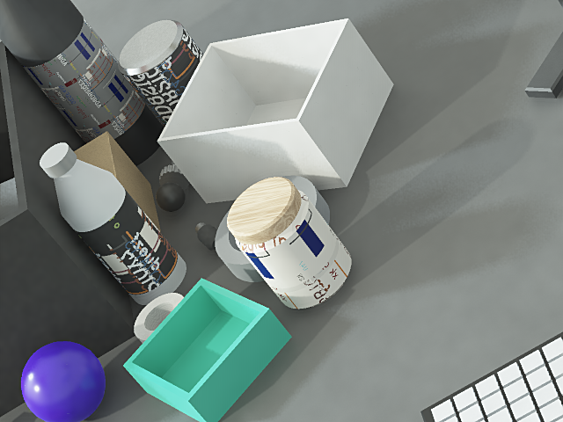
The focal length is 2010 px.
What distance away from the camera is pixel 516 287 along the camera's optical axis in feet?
5.17

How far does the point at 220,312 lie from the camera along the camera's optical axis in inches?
68.94

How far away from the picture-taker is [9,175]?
2026 millimetres

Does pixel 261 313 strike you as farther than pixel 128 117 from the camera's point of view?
No

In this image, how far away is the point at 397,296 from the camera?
164.4 centimetres

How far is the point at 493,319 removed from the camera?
5.128 feet

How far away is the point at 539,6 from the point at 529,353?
17.34 inches

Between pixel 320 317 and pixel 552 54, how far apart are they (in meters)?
0.31

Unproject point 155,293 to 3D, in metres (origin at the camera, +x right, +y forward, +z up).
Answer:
(-0.114, 1.810, -0.074)

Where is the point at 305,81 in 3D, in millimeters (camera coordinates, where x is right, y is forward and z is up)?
(23, 1895, 122)

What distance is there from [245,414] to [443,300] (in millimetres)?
188

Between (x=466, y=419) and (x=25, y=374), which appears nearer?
(x=466, y=419)

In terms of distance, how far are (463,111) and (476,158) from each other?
0.07 metres

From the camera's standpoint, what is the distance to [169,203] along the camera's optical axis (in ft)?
6.19

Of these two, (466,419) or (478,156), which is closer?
(466,419)

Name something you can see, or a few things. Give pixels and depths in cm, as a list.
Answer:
- tray (208, 352): 172.1 cm
- ball (170, 197): 188.5 cm

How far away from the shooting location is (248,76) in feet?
6.30

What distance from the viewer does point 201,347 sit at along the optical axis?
1.73 metres
